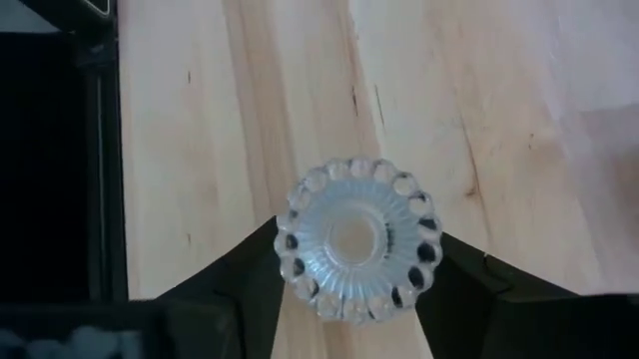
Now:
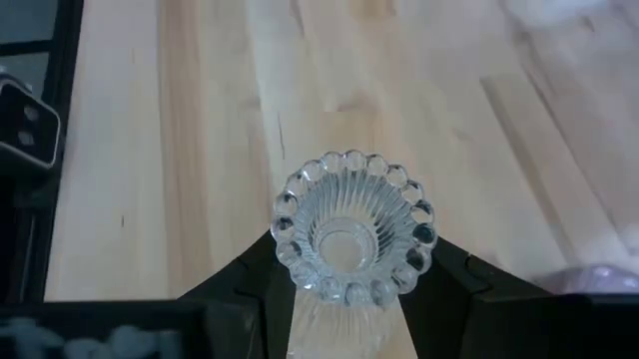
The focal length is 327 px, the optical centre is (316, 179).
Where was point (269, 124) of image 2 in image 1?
out of view
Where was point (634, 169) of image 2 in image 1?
out of view
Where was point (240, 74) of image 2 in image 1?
out of view
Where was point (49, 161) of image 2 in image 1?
[104, 9]
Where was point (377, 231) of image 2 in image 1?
moved
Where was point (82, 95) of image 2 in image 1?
out of view
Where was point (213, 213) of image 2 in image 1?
[287, 66]
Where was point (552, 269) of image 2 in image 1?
out of view
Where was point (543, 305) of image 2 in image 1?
on the gripper
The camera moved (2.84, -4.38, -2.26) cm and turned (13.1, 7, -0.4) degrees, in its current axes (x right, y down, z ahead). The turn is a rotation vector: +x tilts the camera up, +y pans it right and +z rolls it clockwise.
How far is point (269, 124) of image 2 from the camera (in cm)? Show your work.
Match in image 1: out of view, so can't triangulate
Depth by eye ~ 24.2 cm
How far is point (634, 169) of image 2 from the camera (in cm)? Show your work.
Match in image 1: out of view, so can't triangulate
Depth by eye ~ 23.6 cm
